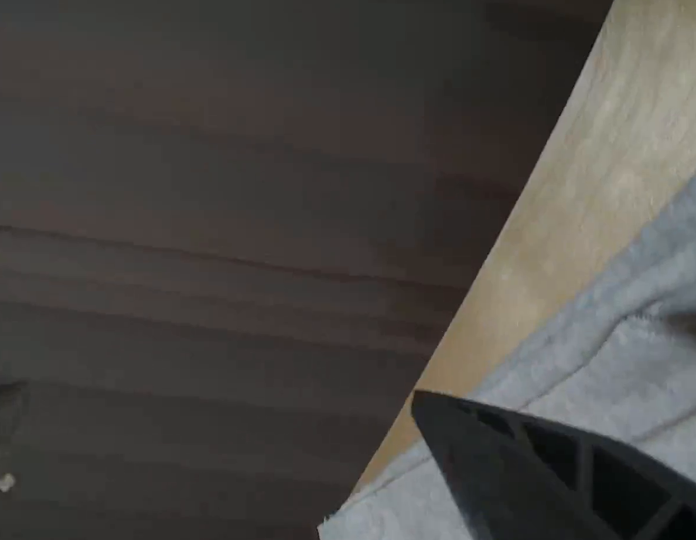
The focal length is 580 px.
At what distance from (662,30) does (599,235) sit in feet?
0.305

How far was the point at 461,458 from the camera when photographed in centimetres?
10.1

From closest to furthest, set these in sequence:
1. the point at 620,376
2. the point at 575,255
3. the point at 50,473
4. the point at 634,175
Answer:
1. the point at 620,376
2. the point at 634,175
3. the point at 575,255
4. the point at 50,473

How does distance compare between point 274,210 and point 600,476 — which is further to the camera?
point 274,210

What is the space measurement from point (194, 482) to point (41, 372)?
45.6 centimetres

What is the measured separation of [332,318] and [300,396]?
205 millimetres

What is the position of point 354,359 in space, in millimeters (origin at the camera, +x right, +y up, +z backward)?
(17, -172, -1116)

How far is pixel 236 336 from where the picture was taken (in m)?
1.023

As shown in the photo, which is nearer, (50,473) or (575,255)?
(575,255)

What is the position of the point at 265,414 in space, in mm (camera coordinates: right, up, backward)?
(-158, -295, -1157)

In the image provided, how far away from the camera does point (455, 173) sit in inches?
35.97

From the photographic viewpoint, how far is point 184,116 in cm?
76.1

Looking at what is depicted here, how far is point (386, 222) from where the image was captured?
3.098ft

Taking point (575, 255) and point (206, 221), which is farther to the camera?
point (206, 221)

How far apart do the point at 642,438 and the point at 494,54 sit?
0.697 meters

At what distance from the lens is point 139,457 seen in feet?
3.834

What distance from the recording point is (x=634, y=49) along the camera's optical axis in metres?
0.260

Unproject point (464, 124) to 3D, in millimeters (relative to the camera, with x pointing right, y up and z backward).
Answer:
(175, 212, -864)

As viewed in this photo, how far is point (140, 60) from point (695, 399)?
707 mm

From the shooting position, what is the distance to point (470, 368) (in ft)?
1.177

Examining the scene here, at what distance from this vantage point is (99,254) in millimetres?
864

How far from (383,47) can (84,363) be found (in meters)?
0.748

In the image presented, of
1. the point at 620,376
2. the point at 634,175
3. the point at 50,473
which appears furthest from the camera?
the point at 50,473
